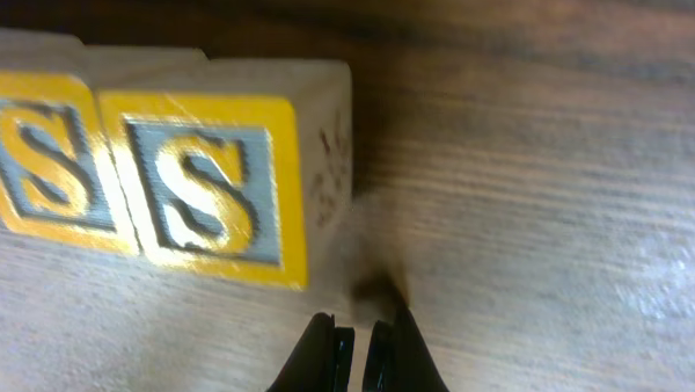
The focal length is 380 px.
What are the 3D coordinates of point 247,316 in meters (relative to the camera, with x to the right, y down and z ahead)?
(-0.030, 0.036, 0.111)

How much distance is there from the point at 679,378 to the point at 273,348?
4.01 inches

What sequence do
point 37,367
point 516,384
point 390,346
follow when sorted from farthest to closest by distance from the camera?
point 37,367
point 516,384
point 390,346

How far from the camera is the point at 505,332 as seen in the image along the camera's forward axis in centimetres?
9.2

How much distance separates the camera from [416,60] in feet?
0.22

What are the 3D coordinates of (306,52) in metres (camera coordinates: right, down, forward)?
(-0.008, -0.027, 0.072)

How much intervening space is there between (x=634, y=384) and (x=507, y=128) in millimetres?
72

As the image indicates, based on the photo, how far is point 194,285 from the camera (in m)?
0.11

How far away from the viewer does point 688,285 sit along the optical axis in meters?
0.08

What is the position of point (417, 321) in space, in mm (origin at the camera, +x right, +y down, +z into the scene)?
(18, 32, 97)

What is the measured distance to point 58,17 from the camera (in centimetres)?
8.0

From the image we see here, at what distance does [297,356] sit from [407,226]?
3.6 centimetres

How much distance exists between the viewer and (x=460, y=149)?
0.07 meters

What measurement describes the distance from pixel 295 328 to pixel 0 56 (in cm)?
9.0

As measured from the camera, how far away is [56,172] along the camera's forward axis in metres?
0.06

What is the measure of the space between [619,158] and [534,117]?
17 mm

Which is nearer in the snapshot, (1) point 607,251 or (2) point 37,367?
(1) point 607,251

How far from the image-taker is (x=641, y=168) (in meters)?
0.07

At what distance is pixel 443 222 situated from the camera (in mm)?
82

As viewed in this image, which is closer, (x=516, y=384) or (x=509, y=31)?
(x=509, y=31)

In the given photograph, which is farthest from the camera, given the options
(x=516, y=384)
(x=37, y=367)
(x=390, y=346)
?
(x=37, y=367)

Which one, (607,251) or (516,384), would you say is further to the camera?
(516,384)
